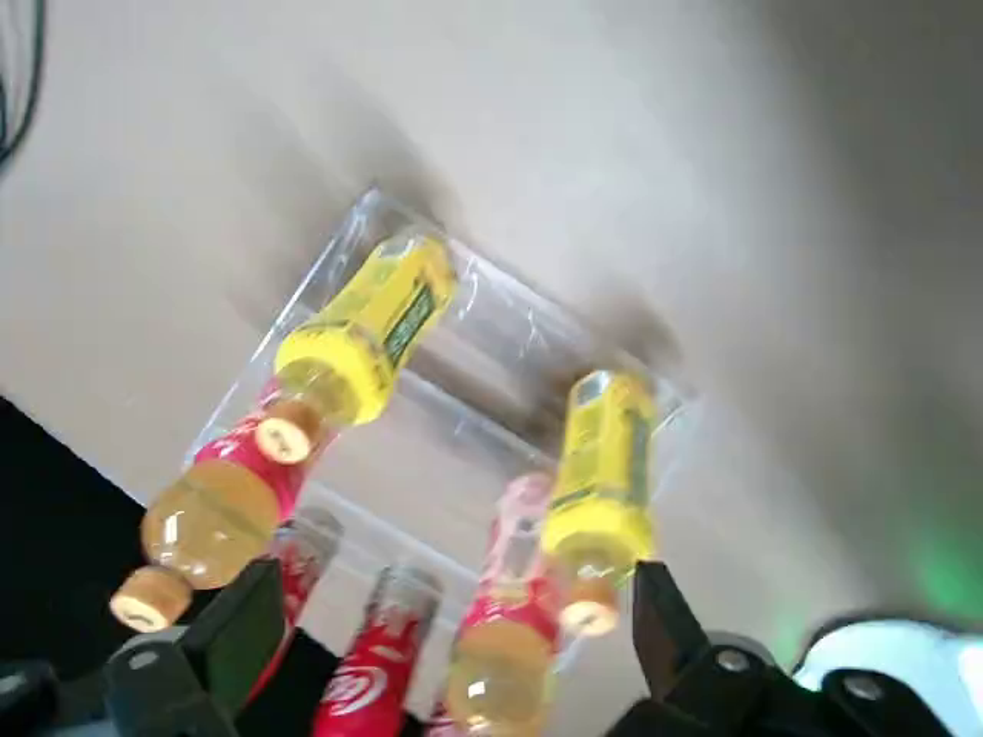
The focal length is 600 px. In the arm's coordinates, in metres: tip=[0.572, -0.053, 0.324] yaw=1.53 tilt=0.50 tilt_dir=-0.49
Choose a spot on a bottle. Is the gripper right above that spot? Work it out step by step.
Bottle: at (599, 522)
Where the gripper would land: (594, 204)
Error right in the picture ≈ 0.032 m
Error up in the picture ≈ -0.139 m
Picture right, in the arm's axes = (cos(yaw), sin(yaw)) = (cos(1.53), sin(1.53)) = (0.041, 0.999)
Picture up, in the arm's axes = (-sin(yaw), cos(yaw)) = (-0.999, 0.041)
Move = error right * picture right + error up * picture up = 0.032 * (0.041, 0.999) + (-0.139) * (-0.999, 0.041) = (0.140, 0.026) m
Goal = tip + move = (0.572, -0.053) + (0.140, 0.026) = (0.712, -0.027) m
Distance to move = sqrt(0.140^2 + 0.026^2) = 0.142 m
Lined up (within 0.02 m)? 0.142 >= 0.02, so no
